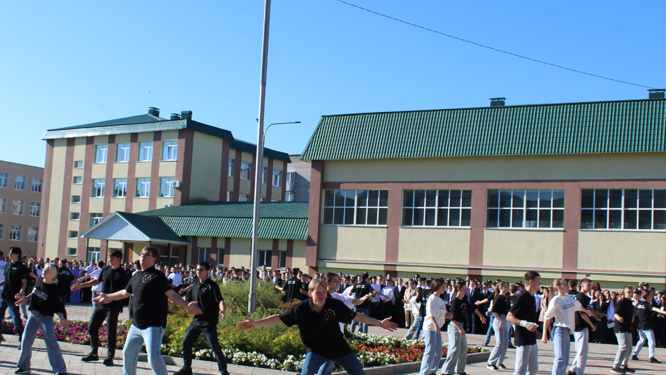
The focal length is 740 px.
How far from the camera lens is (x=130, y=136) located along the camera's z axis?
167ft

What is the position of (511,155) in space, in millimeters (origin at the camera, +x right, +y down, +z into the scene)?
(7737, -1395, 32355)

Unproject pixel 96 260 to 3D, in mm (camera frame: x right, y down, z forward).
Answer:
(-15679, 4818, 48134)

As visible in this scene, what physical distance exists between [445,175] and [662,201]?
891 centimetres

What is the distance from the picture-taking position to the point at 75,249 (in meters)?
51.4

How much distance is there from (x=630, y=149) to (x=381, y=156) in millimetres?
10666

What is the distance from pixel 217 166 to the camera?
2036 inches

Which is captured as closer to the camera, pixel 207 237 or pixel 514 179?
pixel 514 179

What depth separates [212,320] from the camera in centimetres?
1101

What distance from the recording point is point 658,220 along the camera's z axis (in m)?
30.1

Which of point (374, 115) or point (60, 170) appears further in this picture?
point (60, 170)

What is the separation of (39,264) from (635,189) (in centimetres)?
2342

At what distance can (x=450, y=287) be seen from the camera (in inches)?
948

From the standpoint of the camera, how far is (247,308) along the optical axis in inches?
690

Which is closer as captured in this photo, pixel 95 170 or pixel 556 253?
pixel 556 253

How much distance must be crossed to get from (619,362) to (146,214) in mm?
34253

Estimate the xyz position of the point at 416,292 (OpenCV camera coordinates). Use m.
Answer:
(1.63, 2.07, 14.65)

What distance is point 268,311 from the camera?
1756cm

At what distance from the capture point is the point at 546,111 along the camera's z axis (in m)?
32.3

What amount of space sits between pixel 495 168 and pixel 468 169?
1210 millimetres

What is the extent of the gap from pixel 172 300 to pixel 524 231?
2518 cm

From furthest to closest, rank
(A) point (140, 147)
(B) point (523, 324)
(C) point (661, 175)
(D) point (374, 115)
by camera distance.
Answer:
(A) point (140, 147) → (D) point (374, 115) → (C) point (661, 175) → (B) point (523, 324)

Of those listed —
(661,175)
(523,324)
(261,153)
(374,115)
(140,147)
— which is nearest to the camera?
(523,324)
